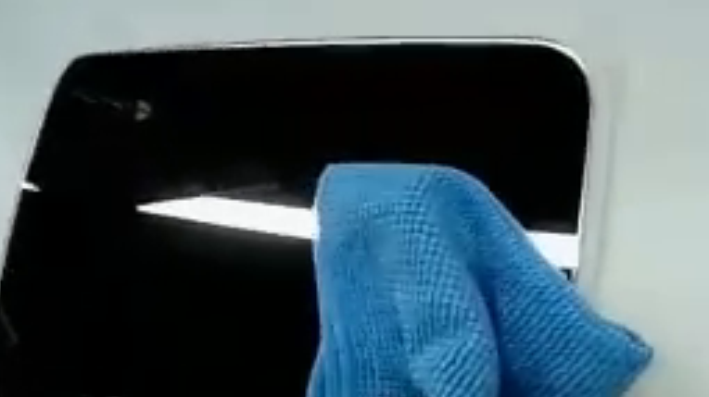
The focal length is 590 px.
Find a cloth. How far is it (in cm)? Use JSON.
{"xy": [451, 320], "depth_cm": 10.5}
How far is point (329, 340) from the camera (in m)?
0.12
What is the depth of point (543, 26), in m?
0.16
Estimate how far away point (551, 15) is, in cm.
15.8
